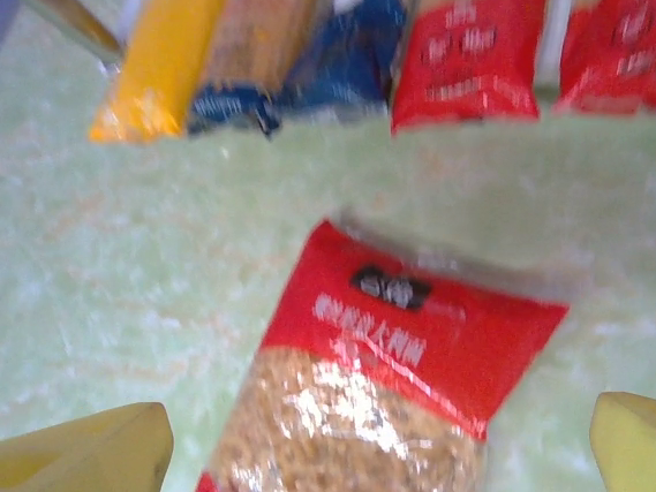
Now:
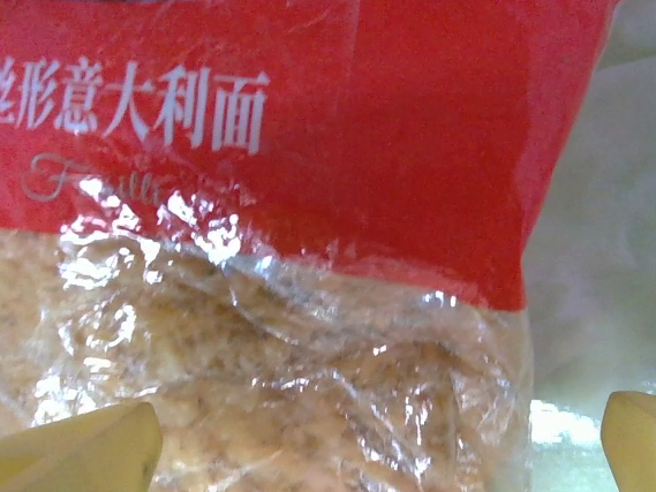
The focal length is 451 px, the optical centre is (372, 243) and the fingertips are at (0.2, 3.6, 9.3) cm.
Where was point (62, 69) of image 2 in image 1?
[359, 313]
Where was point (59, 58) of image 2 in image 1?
[359, 309]
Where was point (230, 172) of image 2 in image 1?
[407, 368]
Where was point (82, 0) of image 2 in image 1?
[374, 298]
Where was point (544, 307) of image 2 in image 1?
[500, 460]
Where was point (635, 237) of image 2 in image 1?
[544, 442]
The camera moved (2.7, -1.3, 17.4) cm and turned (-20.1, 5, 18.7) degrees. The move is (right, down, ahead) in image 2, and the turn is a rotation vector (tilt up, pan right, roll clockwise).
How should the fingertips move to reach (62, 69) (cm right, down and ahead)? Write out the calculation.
In image 1: (359, 313)
Lens distortion: small
Corrected for the turn = (359, 313) rotated by (20.1, -5, -18.7) degrees = (317, 163)
Disparity in x = 317 − 62 = 255 px
Pixels from centre = 317 − 372 = -55 px
Depth = (focal length × move right − pixels from centre × move ahead) ÷ disparity = (451 × 2.7 − (-55) × 17.4) ÷ 255 = (1217.7 − (-957)) ÷ 255 = 2174.7 ÷ 255 = 8.5 cm
Right of the camera ≈ -6.0 cm
Down from the camera ≈ -3.4 cm
From the fingertips = (right, down, depth) − fingertips = (-6.0, -3.4, 8.5) − (0.2, 3.6, 9.3) = (-6.2, -7.0, -0.8) cm
Between the fingers? no
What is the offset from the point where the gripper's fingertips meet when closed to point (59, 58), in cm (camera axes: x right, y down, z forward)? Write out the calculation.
In image 1: (359, 309)
Lens distortion: small
Corrected for the turn = (359, 309) rotated by (20.1, -5, -18.7) degrees = (316, 159)
Disparity in x = 316 − 59 = 257 px
Pixels from centre = 316 − 372 = -56 px
Depth = (focal length × move right − pixels from centre × move ahead) ÷ disparity = (451 × 2.7 − (-56) × 17.4) ÷ 257 = (1217.7 − (-974.4)) ÷ 257 = 2192.1 ÷ 257 = 8.5 cm
Right of the camera = (x − centre x) × depth ÷ focal length = (59 − 372) × 8.5 ÷ 451 = -5.9 cm
Down from the camera = (y − centre y) × depth ÷ focal length = (58 − 243) × 8.5 ÷ 451 = -3.5 cm
From the fingertips = (right, down, depth) − fingertips = (-5.9, -3.5, 8.5) − (0.2, 3.6, 9.3) = (-6.1, -7.1, -0.8) cm
Between the fingers? no
